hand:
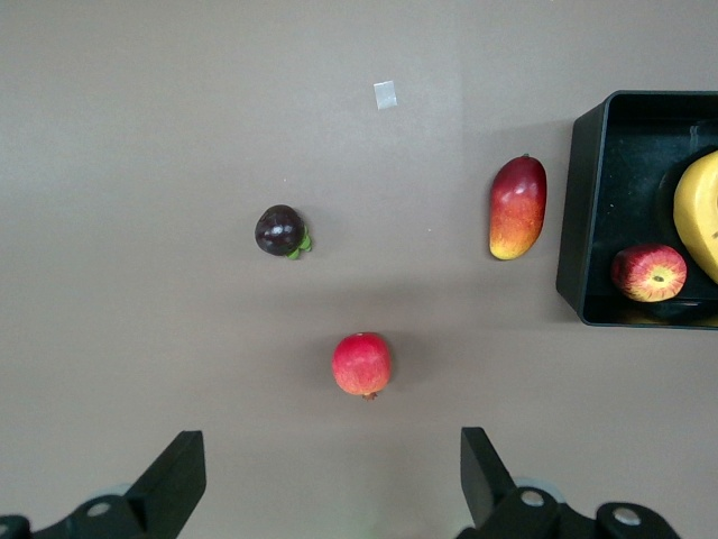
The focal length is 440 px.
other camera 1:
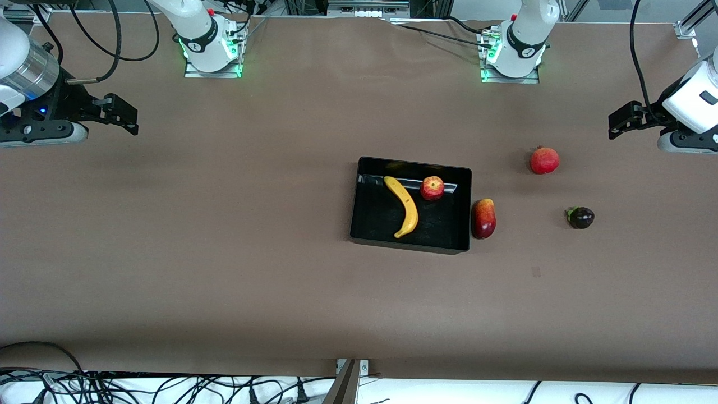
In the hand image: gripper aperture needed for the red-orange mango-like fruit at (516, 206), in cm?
Around 6.2 cm, I'd say.

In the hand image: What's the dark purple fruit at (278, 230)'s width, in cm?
roughly 5.6 cm

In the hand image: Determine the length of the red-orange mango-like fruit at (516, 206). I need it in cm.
Probably 11.8 cm.

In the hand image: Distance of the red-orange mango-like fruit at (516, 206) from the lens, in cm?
Close to 48.8 cm.

